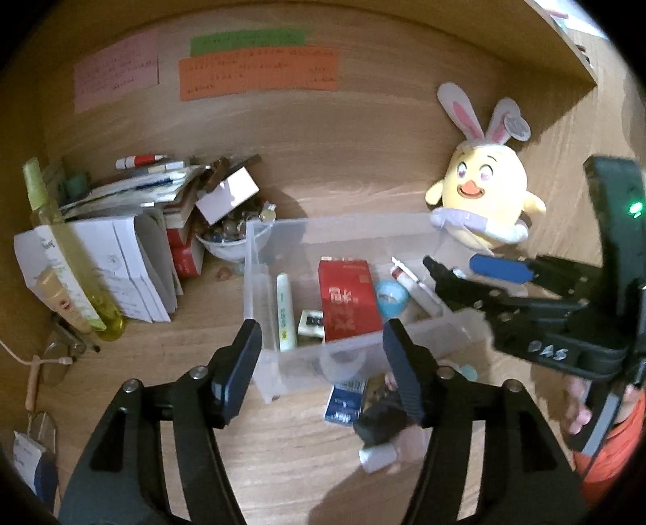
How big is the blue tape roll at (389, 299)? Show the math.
Actual size: about 4.3 cm
Edges: (386, 279), (398, 316)
Size in the image = sqrt((398 - 386)^2 + (316 - 279)^2) = 39 px
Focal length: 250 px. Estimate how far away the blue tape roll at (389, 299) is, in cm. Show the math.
Depth = focal length * actual size / size in the image = 250 * 4.3 / 39 = 27.6 cm
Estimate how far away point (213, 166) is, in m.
0.27
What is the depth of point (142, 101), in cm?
20.7
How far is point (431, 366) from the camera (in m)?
0.08
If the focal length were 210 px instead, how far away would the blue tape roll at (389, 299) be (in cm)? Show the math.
Depth = focal length * actual size / size in the image = 210 * 4.3 / 39 = 23.2 cm
